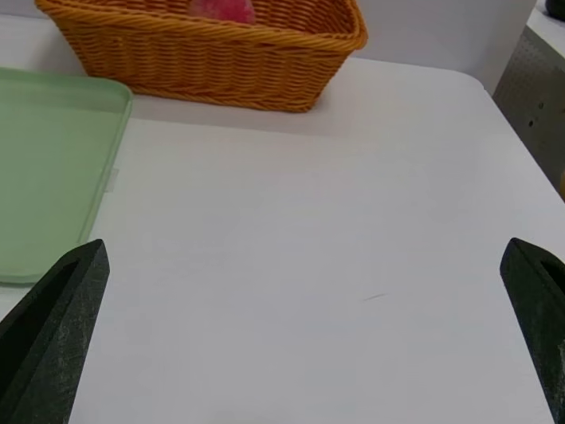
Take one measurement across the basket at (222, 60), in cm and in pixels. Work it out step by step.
Actual span ≈ 25.9 cm
Edges: (72, 50), (357, 50)
Span in pixels = 357 - 72 = 285 px
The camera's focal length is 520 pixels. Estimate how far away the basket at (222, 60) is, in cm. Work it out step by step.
Depth = focal length × actual span / span in pixels = 520 × 25.9 / 285 = 47.3 cm
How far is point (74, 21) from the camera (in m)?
0.43
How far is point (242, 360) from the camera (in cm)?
30.4
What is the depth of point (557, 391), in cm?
9.4
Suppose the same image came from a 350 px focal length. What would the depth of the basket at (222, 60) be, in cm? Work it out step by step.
Depth = focal length × actual span / span in pixels = 350 × 25.9 / 285 = 31.8 cm
